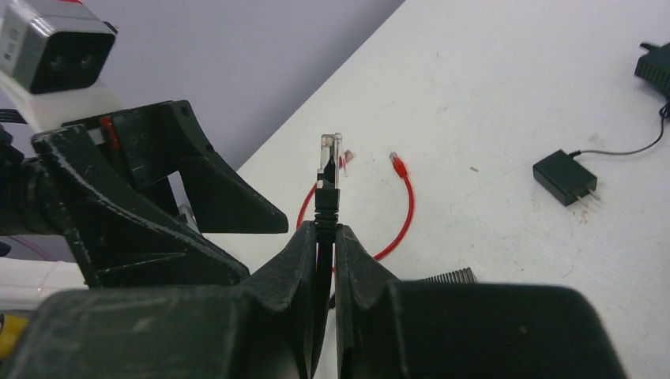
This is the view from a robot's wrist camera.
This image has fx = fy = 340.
In this image, the depth of the plug at (562, 175) is roughly 35 cm.
Measured across, the plug at (562, 175) comes to 5 cm.
